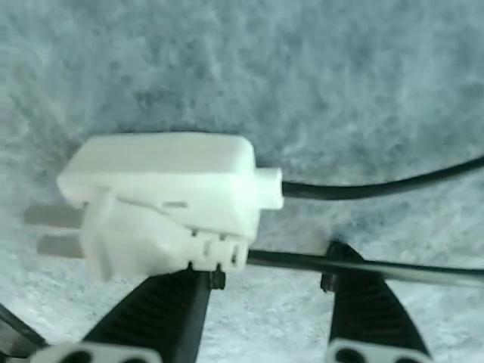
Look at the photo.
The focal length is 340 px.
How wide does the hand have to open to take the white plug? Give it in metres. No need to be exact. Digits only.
0.06
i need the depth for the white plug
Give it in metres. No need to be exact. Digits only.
0.10
